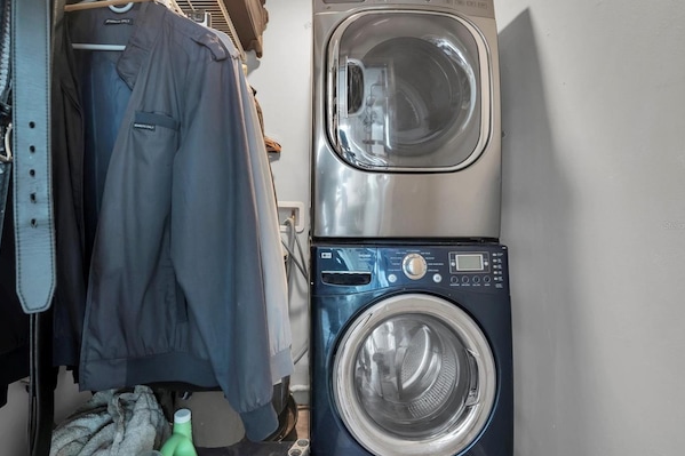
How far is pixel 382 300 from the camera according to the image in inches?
43.0

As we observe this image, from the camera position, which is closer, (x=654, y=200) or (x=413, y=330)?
(x=654, y=200)

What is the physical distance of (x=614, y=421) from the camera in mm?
859

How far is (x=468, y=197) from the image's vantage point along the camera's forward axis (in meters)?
1.20

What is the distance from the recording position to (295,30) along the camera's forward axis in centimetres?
183

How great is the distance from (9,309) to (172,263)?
1.01 feet

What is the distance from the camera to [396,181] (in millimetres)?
1196

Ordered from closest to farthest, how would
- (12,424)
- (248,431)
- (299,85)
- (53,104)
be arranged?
(53,104) → (248,431) → (12,424) → (299,85)

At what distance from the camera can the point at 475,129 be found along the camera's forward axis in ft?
4.01

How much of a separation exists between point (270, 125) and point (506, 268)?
1306 mm

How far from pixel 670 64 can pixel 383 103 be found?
0.77 meters

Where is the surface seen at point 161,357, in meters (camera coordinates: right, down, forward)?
(-0.43, 0.31, 0.85)

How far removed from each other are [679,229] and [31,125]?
1141 mm

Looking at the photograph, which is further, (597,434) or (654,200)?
(597,434)

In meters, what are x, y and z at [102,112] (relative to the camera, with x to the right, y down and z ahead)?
(-0.60, -0.29, 0.88)

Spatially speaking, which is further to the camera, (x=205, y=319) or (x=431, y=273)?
(x=431, y=273)

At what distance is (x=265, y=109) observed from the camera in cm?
183

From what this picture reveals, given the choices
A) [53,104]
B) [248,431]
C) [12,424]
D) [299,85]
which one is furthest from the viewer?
[299,85]

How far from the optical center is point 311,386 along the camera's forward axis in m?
1.08

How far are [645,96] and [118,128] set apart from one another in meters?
1.23

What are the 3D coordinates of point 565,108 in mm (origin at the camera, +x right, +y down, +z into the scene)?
(636, -343, 1025)

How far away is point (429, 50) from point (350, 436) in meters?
1.30

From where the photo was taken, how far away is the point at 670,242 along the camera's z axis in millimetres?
729
